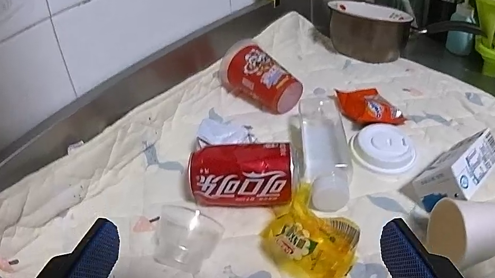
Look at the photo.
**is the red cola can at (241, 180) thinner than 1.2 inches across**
No.

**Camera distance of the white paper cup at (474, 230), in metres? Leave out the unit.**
0.223

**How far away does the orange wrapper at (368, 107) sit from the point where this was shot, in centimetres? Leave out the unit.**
42.7

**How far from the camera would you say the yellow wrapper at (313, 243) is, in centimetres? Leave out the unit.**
24.6

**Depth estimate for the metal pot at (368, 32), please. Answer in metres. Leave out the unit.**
0.578

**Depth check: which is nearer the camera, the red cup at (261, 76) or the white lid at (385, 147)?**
white lid

